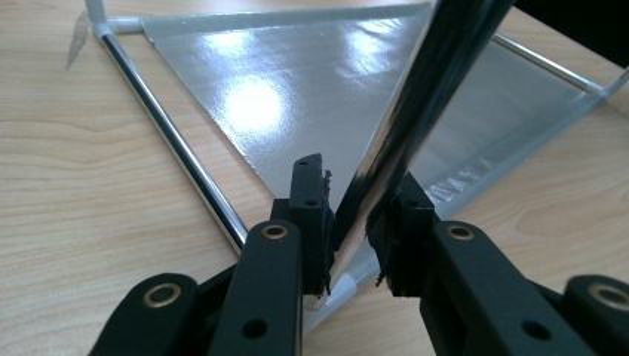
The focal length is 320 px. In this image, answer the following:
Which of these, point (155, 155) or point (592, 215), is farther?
point (592, 215)

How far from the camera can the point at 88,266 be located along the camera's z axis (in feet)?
0.425

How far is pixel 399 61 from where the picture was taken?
34.1cm

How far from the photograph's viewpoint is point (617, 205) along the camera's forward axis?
0.245 metres

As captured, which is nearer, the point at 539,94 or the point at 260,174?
the point at 260,174

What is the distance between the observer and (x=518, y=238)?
0.197 meters

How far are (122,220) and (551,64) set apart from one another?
51.4 cm

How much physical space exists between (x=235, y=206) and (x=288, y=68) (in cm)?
15.7

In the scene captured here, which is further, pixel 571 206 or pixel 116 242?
pixel 571 206

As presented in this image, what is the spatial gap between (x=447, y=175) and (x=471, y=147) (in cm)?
5.0

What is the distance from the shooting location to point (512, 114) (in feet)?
1.030

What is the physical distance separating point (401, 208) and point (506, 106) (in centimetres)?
30.9

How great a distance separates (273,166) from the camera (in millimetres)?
197

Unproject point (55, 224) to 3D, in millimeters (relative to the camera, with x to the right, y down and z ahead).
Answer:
(-112, 20, 138)

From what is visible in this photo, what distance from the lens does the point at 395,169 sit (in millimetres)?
75

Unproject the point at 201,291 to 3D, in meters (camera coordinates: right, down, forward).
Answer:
(-0.023, 0.023, 0.065)

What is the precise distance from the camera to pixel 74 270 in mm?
127

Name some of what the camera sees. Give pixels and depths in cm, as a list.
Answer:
- chrome leg [422, 95]: 6.3 cm
